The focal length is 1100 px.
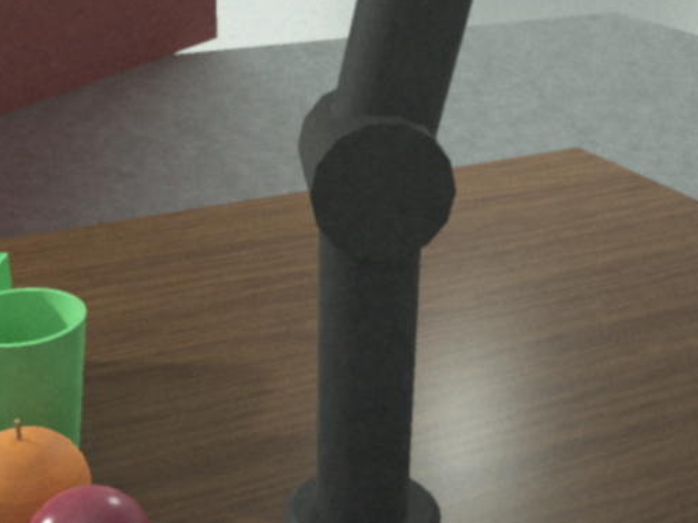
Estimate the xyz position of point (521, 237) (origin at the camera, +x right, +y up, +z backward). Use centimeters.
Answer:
(14.1, 2.0, -90.1)

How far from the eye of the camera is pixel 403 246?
423 millimetres

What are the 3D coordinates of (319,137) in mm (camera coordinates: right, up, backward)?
(-11, 47, -424)

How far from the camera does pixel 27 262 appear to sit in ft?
2.743

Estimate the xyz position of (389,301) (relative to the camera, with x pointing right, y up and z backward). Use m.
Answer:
(0.016, -0.016, -0.442)

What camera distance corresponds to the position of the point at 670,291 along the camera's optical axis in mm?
810

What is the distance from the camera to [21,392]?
21.88 inches

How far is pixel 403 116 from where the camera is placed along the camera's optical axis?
412 mm

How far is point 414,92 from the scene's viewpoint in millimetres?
409

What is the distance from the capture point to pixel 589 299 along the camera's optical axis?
794 millimetres

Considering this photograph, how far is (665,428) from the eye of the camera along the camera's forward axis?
2.090 feet

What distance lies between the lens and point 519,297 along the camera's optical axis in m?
0.796
